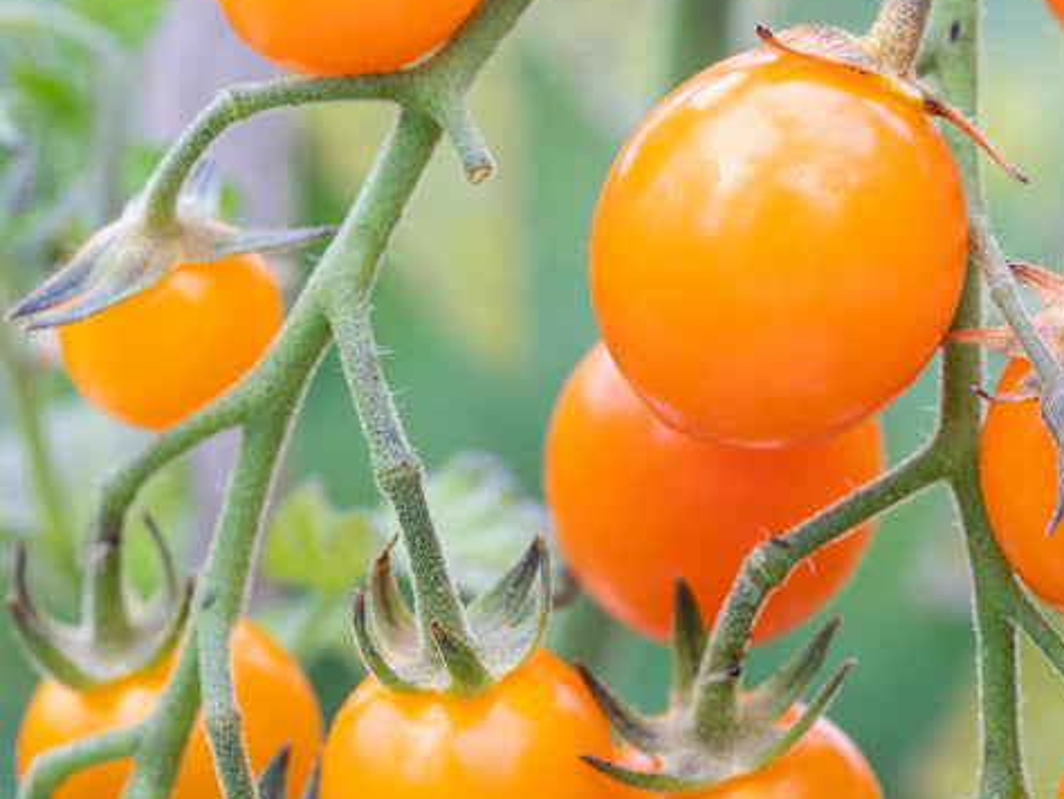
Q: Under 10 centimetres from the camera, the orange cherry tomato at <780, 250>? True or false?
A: false
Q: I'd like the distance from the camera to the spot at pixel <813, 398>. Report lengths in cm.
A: About 25.2 centimetres.
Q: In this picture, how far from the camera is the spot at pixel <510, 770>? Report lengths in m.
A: 0.260 metres from the camera.
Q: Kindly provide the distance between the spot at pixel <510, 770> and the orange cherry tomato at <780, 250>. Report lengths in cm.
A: ~4.3 centimetres
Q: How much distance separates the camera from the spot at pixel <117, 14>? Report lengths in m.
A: Estimated at 0.353 metres.
